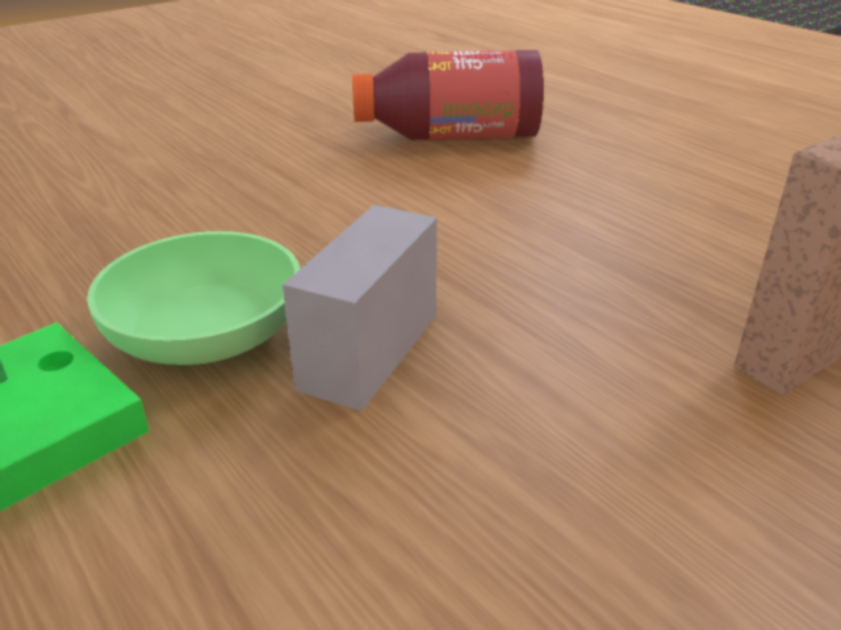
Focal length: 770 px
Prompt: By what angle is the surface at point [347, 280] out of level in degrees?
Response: 0 deg.

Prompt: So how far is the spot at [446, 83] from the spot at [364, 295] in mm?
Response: 251 millimeters.

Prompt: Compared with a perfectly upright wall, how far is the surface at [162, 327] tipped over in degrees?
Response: 90 deg.

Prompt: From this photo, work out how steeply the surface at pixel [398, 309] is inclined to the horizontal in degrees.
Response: 90 deg.

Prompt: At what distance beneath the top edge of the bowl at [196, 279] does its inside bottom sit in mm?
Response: 20 millimeters.

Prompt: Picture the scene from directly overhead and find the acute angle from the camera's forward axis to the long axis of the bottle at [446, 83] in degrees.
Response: 87 deg.

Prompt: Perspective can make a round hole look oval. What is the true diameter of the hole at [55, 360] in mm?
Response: 13 millimeters.

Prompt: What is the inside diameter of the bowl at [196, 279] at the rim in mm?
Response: 80 millimeters.

